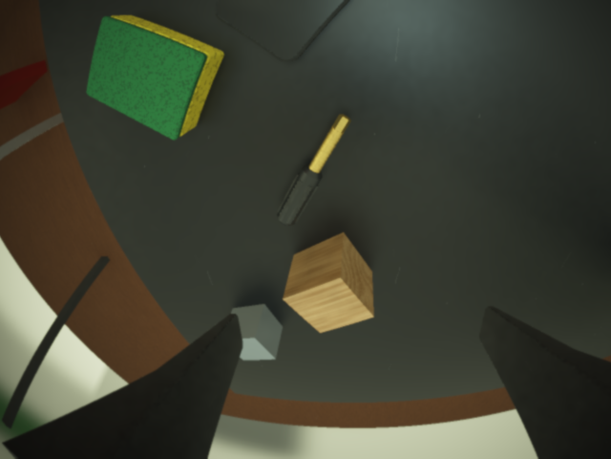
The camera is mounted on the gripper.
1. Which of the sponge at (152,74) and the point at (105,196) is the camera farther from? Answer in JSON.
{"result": "point at (105,196)"}
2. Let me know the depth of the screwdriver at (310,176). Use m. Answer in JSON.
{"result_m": 0.191}
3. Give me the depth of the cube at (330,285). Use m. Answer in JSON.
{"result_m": 0.200}
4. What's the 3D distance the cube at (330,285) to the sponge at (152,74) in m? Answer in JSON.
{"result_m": 0.189}
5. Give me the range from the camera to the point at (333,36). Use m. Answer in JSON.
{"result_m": 0.148}
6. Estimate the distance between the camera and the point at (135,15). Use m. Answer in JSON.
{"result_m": 0.146}
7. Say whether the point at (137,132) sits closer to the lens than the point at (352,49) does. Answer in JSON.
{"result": false}
